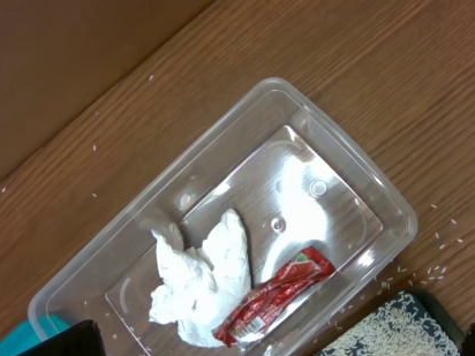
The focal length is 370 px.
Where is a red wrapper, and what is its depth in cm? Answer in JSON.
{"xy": [308, 269], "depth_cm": 38.7}
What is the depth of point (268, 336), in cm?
40.2
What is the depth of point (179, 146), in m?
0.44
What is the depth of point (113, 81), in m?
0.45
